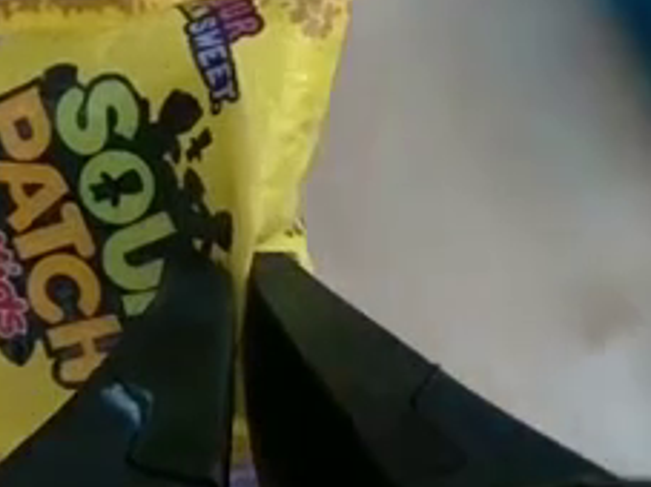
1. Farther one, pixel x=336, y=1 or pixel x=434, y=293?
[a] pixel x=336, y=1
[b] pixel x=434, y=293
[b]
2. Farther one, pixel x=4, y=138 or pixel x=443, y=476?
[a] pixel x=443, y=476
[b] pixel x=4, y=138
[b]
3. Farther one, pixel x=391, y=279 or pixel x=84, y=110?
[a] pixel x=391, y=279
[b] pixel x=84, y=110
[a]
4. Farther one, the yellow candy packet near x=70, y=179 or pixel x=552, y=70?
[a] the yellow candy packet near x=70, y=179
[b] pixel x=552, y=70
[b]
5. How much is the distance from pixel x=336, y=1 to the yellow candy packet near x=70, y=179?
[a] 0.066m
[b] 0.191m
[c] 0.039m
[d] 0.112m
[c]
